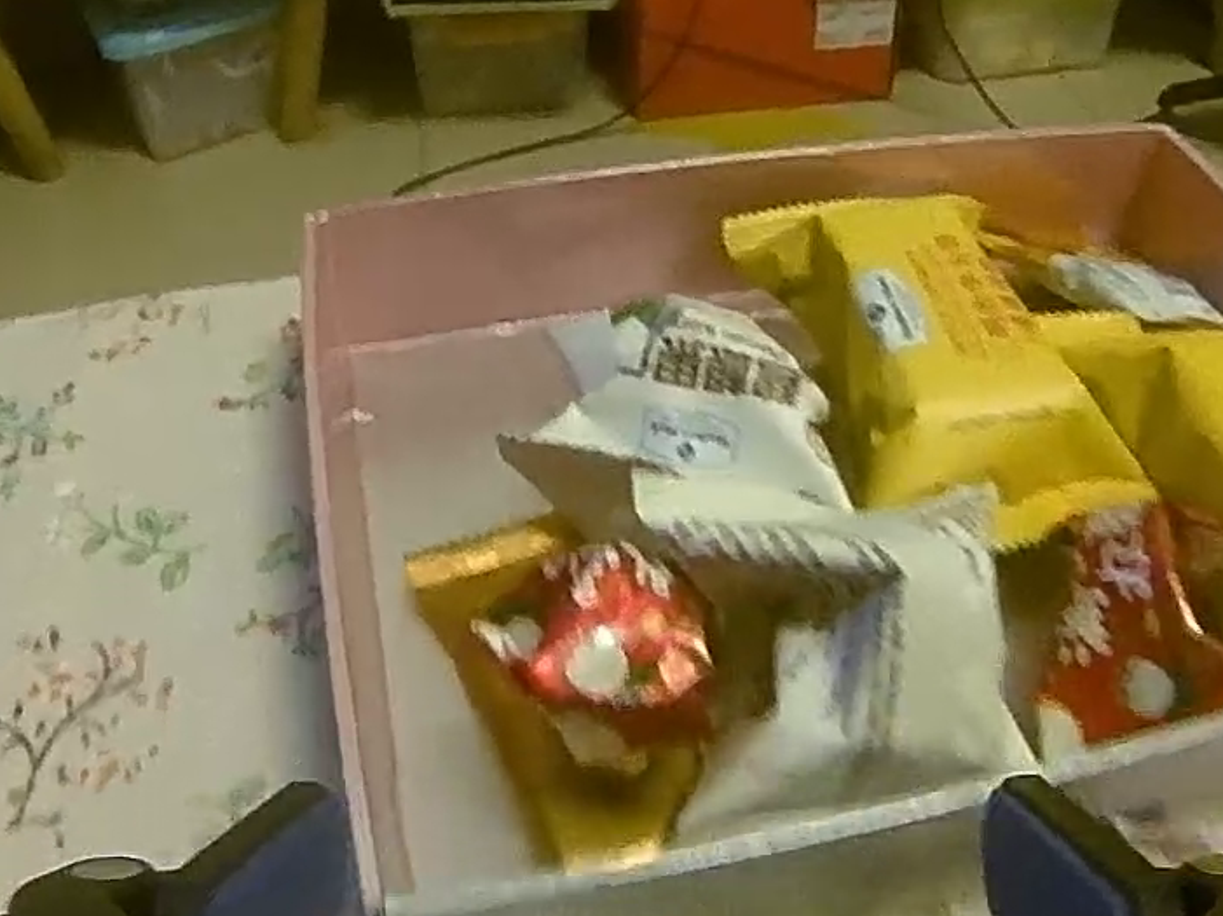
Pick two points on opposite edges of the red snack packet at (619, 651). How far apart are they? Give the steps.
Real span ≈ 3.4 cm
Edge pixels: (549, 710), (695, 588)
Span in pixels = sqrt((695 - 549)^2 + (710 - 588)^2) = 190 px
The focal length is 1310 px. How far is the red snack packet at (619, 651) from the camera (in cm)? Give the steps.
Depth = focal length * real span / span in pixels = 1310 * 3.4 / 190 = 23.4 cm
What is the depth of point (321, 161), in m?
1.025
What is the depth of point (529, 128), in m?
1.062
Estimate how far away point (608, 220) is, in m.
0.343
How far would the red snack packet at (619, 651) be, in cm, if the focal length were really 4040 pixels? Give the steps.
Depth = focal length * real span / span in pixels = 4040 * 3.4 / 190 = 72.3 cm
